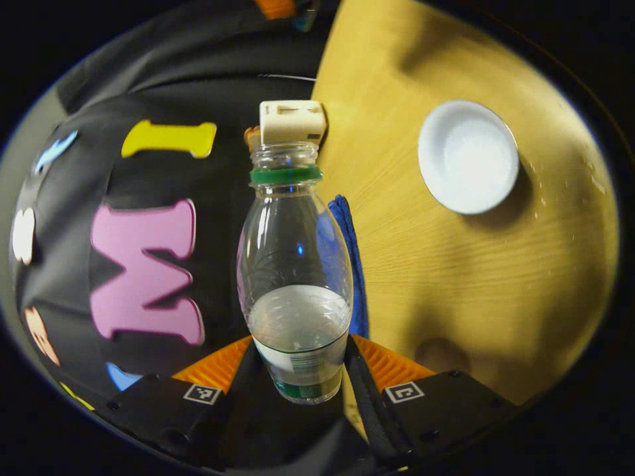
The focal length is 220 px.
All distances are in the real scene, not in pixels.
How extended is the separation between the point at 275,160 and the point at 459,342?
22.4cm

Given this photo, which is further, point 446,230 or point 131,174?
point 131,174

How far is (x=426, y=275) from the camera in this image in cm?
21.3

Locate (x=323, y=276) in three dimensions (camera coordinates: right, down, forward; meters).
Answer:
(0.003, 0.020, 0.097)

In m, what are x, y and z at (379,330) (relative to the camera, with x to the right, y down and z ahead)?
(0.103, 0.171, 0.312)

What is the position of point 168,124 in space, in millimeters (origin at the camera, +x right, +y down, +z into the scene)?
(-468, -419, 461)

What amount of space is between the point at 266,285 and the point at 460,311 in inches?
6.93

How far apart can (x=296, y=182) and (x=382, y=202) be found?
0.228 m

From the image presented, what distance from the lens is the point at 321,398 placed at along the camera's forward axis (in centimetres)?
12.8

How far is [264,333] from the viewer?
0.322ft

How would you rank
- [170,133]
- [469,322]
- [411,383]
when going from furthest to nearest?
[170,133] > [469,322] > [411,383]

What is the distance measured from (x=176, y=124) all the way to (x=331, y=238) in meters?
0.708

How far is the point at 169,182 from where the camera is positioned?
0.429m

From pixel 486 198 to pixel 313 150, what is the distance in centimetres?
11.1

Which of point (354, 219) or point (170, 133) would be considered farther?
point (170, 133)

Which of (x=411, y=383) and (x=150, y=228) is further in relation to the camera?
(x=150, y=228)

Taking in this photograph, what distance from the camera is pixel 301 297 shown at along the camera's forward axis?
9.5 centimetres

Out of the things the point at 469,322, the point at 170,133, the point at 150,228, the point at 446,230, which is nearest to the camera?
the point at 469,322

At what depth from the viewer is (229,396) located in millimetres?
66

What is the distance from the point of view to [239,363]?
0.324ft

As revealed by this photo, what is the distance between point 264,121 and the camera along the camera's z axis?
40.2 cm

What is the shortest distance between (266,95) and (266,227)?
0.764 meters

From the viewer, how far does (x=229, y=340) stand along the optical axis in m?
0.381
